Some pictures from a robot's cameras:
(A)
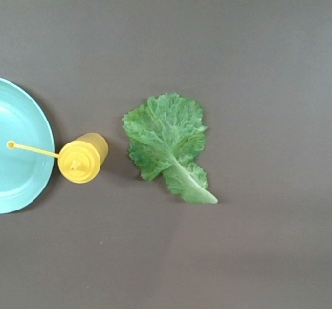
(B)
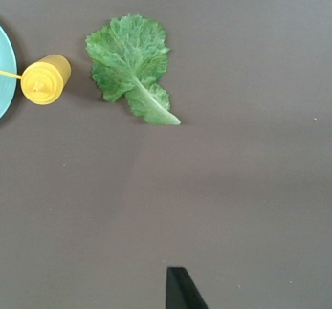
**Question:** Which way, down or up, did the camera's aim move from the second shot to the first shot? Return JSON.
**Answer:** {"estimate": "up"}

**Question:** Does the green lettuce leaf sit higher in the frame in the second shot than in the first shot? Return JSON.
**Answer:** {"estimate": "yes"}

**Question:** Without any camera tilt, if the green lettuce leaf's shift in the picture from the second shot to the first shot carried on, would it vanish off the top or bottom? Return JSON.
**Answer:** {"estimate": "bottom"}

